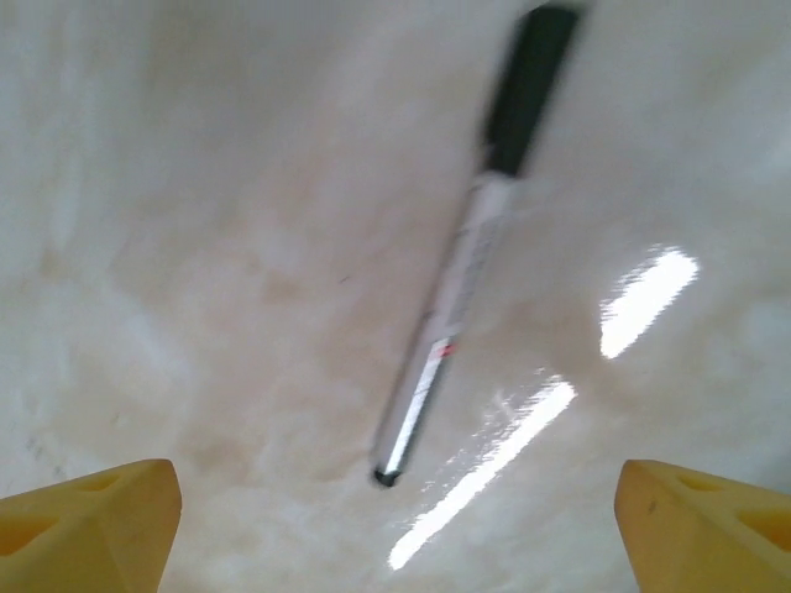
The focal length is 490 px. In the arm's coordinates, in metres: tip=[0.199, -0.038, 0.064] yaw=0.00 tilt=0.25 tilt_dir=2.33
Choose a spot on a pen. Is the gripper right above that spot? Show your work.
Pen: pixel (460, 290)
Where the gripper would land: (429, 366)
Error right in the image ≈ 0.009 m
Error up in the image ≈ 0.024 m
Image right, in the arm's axes = (cos(yaw), sin(yaw)) = (cos(0.00), sin(0.00)) = (1.000, 0.000)
Image up, in the arm's axes = (-sin(yaw), cos(yaw)) = (0.000, 1.000)
Move = error right × image right + error up × image up = 0.009 × (1.000, 0.000) + 0.024 × (0.000, 1.000) = (0.009, 0.024) m
New position = tip + move = (0.199, -0.038) + (0.009, 0.024) = (0.208, -0.014) m
Distance to move = √(0.009² + 0.024²) = 0.026 m
Lined up (within 0.02 m)? 0.026 ≥ 0.02, so no
